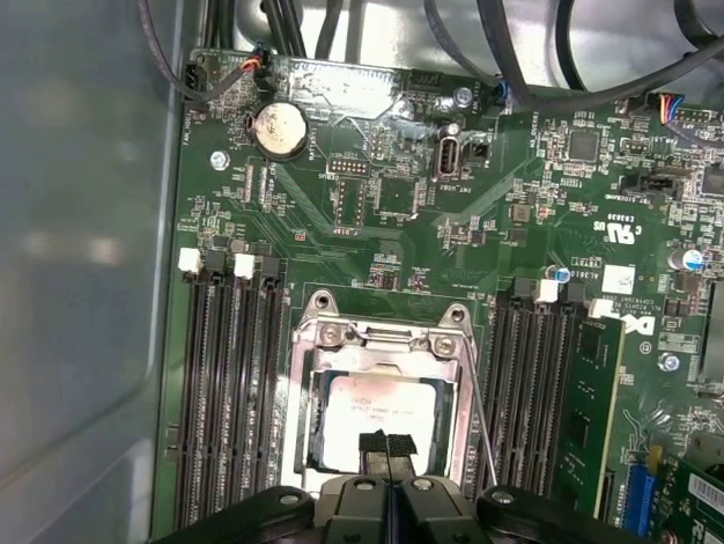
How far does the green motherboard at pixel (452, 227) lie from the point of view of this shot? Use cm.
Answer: Maybe 19.0 centimeters.
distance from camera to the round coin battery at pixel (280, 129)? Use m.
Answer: Around 0.180 meters.
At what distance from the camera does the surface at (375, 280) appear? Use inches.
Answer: That's 7.5 inches.
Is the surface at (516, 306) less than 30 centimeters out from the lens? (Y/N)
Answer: Y
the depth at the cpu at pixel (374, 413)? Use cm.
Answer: 18.5 centimeters from the camera.
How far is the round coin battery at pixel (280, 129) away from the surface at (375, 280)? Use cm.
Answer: It's about 7.1 centimeters.
